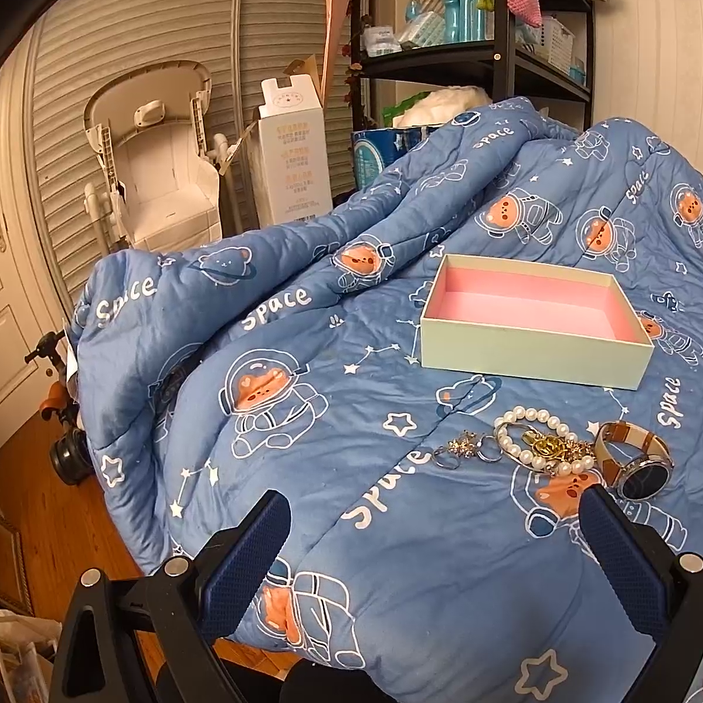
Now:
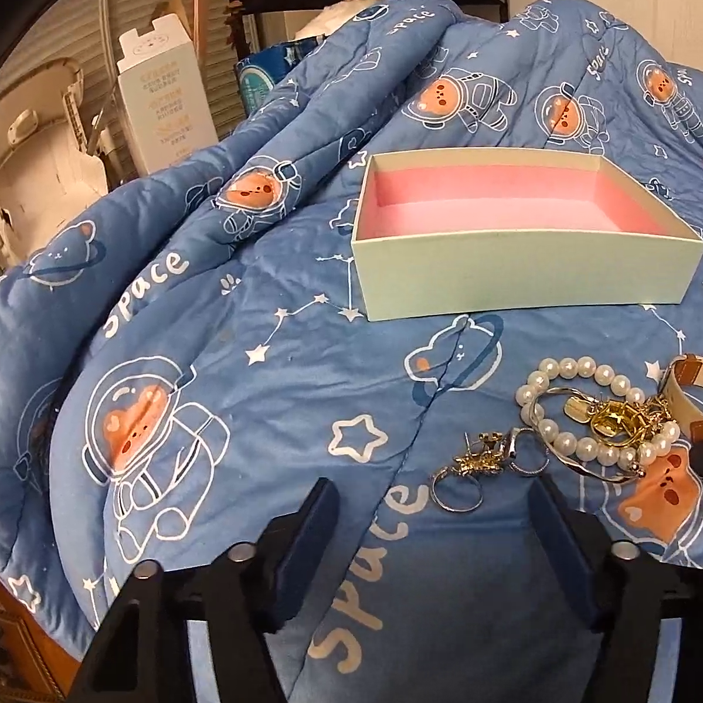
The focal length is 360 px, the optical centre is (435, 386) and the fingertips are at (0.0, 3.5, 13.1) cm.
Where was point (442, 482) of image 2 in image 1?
[439, 454]
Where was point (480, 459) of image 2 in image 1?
[462, 445]
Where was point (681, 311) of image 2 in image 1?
[635, 395]
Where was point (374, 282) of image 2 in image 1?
[429, 344]
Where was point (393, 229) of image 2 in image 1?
[451, 310]
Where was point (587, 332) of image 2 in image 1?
[554, 398]
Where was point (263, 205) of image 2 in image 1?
[366, 272]
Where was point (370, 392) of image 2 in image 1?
[413, 403]
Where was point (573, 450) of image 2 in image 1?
[517, 455]
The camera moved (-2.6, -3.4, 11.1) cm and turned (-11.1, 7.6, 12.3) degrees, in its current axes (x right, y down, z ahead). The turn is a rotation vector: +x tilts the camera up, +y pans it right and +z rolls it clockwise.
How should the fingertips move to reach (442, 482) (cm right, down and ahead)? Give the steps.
In image 1: (439, 454)
Lens distortion: small
Corrected for the turn = (439, 454) rotated by (11.1, -7.6, -12.3) degrees = (398, 387)
Shift in y = 387 - 482 = -95 px
Pixels from centre = 387 - 386 = 1 px
Depth = (focal length * move down - pixels from centre * move ahead) / shift = (360 * (-3.4) - 1 * 11.1) / (-95) = (-1224 - 11.1) / (-95) = -1235.1 / (-95) = 13.0 cm
Right of the camera = (x - centre x) * depth / focal length = (442 - 435) * 13.0 / 360 = 0.3 cm
Down from the camera = (y - centre y) * depth / focal length = (482 - 386) * 13.0 / 360 = 3.5 cm
From the fingertips = (right, down, depth) - fingertips = (0.3, 3.5, 13.0) - (0.0, 3.5, 13.1) = (0.3, 0.0, -0.1) cm
Would closing now pinch that exact spot? yes
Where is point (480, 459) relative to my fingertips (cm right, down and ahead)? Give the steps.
In image 1: (462, 445)
Lens distortion: small
Corrected for the turn = (462, 445) rotated by (11.1, -7.6, -12.3) degrees = (419, 373)
Shift in y = 373 - 459 = -86 px
Pixels from centre = 373 - 386 = -13 px
Depth = (focal length * move down - pixels from centre * move ahead) / shift = (360 * (-3.4) - (-13) * 11.1) / (-86) = (-1224 - (-144.3)) / (-86) = -1079.7 / (-86) = 12.6 cm
Right of the camera = (x - centre x) * depth / focal length = (480 - 435) * 12.6 / 360 = 1.6 cm
Down from the camera = (y - centre y) * depth / focal length = (459 - 386) * 12.6 / 360 = 2.6 cm
From the fingertips = (right, down, depth) - fingertips = (1.6, 2.6, 12.6) - (0.0, 3.5, 13.1) = (1.6, -0.9, -0.5) cm
Would closing now pinch that exact spot? yes
